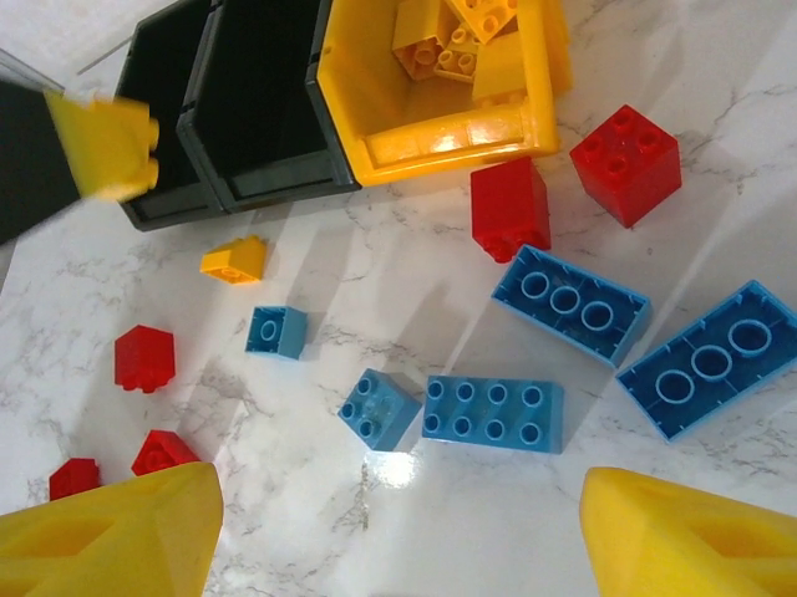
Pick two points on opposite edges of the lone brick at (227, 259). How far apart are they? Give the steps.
Physical size ≈ 4.6 cm
Edge pixels: (202, 259), (267, 259)
Size in pixels = 267 - 202 = 65 px
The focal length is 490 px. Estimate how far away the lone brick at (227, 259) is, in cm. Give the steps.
Depth = focal length × physical size / size in pixels = 490 × 4.6 / 65 = 34.7 cm
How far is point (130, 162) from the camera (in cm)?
18.0
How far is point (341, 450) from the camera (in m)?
0.29
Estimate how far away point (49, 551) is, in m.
0.07
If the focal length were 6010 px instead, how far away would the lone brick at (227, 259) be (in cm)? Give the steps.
Depth = focal length × physical size / size in pixels = 6010 × 4.6 / 65 = 425.3 cm
